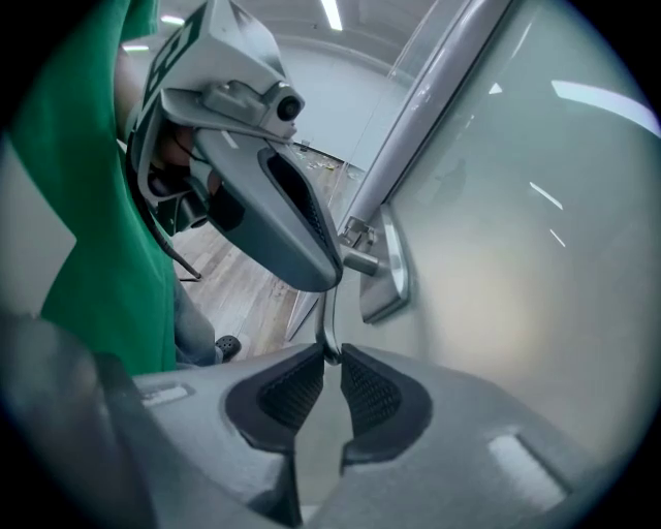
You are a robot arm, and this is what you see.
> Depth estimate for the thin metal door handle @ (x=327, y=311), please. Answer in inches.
4.0 inches or so.
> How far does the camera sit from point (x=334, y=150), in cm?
Around 355.5 centimeters.
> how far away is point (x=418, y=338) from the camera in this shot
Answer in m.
0.120 meters.
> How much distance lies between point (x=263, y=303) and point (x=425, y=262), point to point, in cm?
It comes to 110.9 centimeters.
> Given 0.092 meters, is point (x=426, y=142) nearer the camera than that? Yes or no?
no
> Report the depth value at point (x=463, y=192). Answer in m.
That's 0.112 meters.
